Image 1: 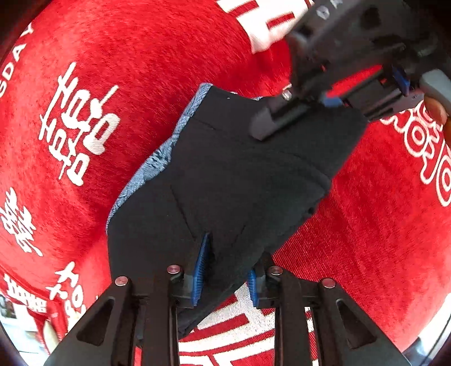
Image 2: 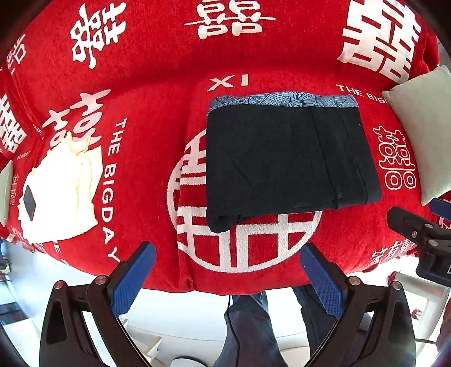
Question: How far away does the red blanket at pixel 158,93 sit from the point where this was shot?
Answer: 385 millimetres

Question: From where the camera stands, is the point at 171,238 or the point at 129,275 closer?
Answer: the point at 129,275

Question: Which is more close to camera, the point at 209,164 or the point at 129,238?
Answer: the point at 209,164

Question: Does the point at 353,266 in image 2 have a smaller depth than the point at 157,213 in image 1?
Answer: no

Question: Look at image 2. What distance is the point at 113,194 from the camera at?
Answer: 315 millimetres

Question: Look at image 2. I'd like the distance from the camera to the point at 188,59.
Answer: 330 millimetres

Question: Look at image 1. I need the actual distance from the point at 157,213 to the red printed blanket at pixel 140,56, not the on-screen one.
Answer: 195 millimetres

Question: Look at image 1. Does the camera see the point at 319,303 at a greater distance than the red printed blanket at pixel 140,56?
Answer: no

